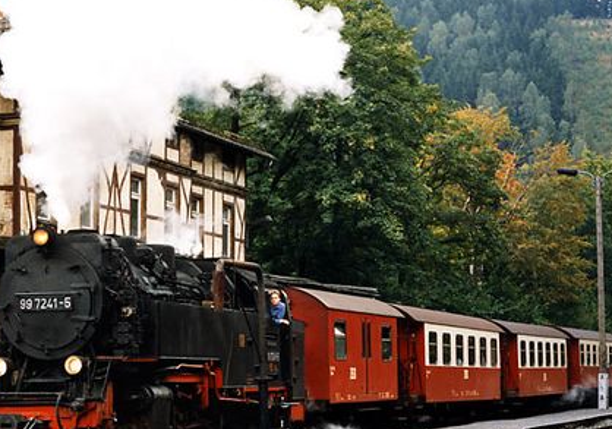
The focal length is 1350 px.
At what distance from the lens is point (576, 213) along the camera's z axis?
65178mm

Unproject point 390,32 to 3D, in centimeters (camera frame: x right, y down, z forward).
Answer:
(286, -617, 4617)

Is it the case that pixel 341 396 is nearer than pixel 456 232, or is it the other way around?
pixel 341 396

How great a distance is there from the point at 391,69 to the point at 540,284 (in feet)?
68.4

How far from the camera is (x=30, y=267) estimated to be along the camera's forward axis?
682 inches

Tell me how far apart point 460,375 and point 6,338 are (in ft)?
53.2

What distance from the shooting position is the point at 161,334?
17164mm

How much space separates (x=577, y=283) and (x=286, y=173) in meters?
24.5

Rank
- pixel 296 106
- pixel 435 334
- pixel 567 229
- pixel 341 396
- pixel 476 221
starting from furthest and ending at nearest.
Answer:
pixel 567 229, pixel 476 221, pixel 296 106, pixel 435 334, pixel 341 396

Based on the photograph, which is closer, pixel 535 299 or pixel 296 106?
pixel 296 106

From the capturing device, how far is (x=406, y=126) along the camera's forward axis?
143 feet

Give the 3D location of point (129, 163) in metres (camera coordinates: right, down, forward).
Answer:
(-4.44, -1.29, 33.82)

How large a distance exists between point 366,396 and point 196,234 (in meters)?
14.6

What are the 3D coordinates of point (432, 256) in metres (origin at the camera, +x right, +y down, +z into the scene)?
(4.82, 1.62, 51.73)

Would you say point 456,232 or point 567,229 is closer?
point 456,232

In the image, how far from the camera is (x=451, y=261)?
55.2 metres

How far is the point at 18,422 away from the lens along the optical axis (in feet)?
52.6

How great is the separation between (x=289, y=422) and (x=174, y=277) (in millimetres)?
4432

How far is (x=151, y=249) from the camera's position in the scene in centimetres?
1792

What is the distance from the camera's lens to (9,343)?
56.1 ft

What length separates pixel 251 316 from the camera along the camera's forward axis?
20.1m

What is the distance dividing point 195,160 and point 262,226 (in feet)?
22.0

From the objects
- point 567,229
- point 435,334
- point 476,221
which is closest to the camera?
point 435,334
